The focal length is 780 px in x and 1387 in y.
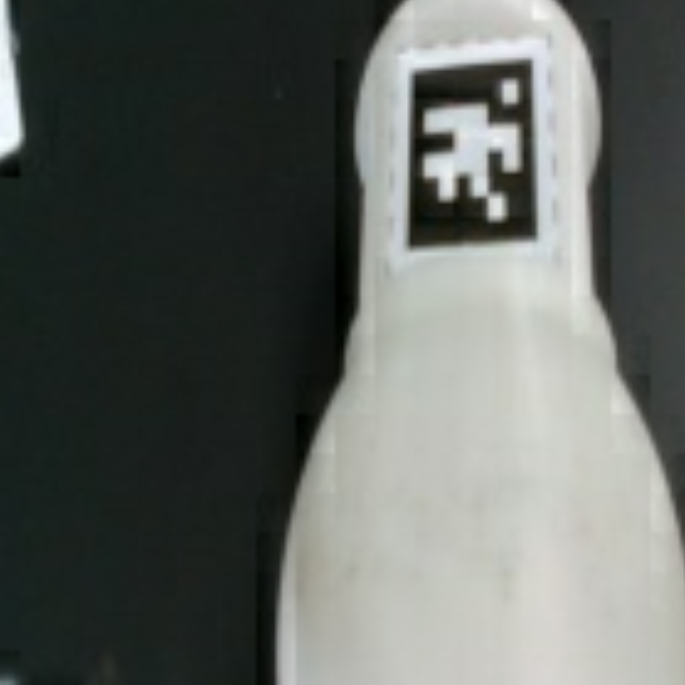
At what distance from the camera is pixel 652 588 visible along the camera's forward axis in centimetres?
9.4

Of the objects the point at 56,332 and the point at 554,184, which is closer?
the point at 554,184

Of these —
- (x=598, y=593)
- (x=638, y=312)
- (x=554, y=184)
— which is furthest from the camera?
(x=638, y=312)

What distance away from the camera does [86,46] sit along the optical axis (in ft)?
0.598

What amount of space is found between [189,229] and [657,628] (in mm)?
110

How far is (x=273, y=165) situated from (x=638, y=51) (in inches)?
3.25

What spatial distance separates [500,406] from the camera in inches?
3.85

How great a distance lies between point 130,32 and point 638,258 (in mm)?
116

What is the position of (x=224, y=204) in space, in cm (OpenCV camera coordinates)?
(-2.5, -1.7, 17.1)

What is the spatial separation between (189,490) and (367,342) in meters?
0.057

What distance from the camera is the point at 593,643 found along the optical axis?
0.291 ft

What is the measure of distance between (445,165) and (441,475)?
3.7 centimetres

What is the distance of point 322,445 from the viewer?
0.364 ft

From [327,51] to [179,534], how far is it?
67 mm

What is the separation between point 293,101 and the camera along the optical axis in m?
0.174

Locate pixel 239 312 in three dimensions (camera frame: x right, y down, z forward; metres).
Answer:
(-0.021, -0.003, 0.165)

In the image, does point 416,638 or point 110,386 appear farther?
point 110,386

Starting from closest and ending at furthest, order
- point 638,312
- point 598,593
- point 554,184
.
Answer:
point 598,593 → point 554,184 → point 638,312

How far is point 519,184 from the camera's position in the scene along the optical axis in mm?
118

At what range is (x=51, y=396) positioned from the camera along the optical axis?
0.165 metres

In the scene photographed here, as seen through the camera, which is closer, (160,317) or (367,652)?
(367,652)

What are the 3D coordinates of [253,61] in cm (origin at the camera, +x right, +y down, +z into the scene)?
(-2.0, -3.6, 17.7)

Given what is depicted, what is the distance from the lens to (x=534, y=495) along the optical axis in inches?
3.60
